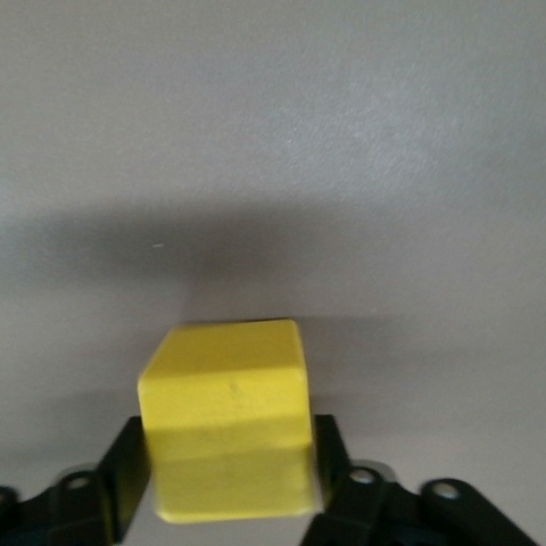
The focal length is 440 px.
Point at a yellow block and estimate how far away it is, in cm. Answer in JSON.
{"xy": [224, 387], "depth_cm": 13.0}
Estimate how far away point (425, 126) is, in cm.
16.2
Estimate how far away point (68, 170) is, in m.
0.17
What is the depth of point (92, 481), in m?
0.11
